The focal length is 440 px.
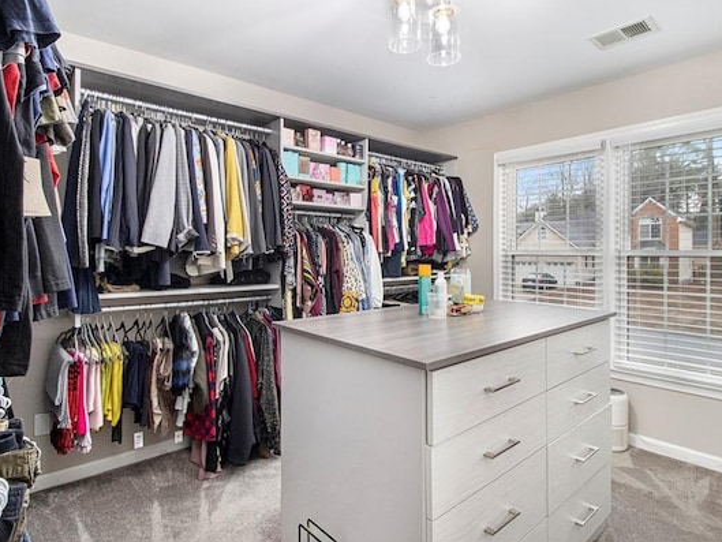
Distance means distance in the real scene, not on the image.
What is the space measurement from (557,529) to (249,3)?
2.72 m

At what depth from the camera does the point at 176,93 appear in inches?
99.7

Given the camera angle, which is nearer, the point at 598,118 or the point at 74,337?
the point at 74,337

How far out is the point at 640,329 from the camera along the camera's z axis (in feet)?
10.2

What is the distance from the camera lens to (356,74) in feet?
10.1

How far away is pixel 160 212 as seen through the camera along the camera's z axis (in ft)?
7.49

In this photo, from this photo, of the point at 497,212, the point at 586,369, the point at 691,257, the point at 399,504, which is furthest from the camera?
the point at 497,212

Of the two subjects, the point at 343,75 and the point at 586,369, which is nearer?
the point at 586,369

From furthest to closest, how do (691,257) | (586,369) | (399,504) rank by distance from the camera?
1. (691,257)
2. (586,369)
3. (399,504)

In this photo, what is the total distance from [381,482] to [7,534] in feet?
2.90

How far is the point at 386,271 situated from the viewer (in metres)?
3.82

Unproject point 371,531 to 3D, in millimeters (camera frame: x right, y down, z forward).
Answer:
(33, 784, 1322)

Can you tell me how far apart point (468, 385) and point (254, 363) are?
5.81 feet

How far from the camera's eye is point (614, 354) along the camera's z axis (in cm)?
323

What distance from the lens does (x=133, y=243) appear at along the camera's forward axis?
2.21m

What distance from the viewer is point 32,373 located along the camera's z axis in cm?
240

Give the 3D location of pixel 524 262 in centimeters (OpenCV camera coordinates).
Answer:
(144, -7, 384)

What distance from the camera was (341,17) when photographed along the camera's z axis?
232 cm

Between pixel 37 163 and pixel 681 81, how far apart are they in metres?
3.55

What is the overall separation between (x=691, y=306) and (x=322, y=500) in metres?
2.76

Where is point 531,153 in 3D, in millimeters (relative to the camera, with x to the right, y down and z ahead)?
(1431, -984, 3649)

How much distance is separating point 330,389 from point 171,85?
219 cm

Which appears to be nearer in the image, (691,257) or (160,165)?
(160,165)
